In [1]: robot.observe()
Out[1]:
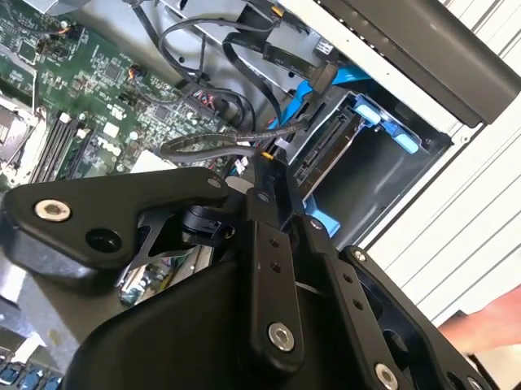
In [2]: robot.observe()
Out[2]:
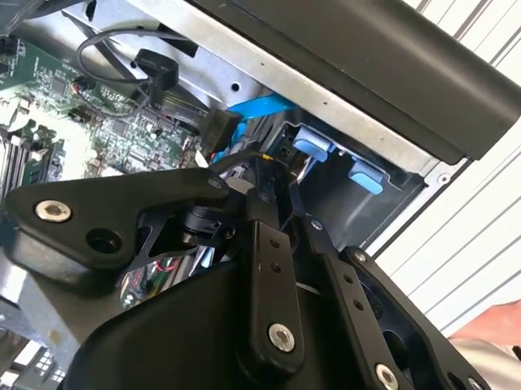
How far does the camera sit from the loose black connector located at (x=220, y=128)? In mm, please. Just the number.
108
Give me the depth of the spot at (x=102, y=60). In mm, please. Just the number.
279
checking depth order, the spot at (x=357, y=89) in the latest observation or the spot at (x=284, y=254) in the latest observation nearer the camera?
spot at (x=284, y=254) in the latest observation
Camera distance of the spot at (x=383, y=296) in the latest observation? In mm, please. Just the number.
104
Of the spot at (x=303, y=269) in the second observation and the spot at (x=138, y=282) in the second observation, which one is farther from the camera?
spot at (x=138, y=282) in the second observation
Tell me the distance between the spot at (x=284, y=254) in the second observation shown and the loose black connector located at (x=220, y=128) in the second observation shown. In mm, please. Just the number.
47
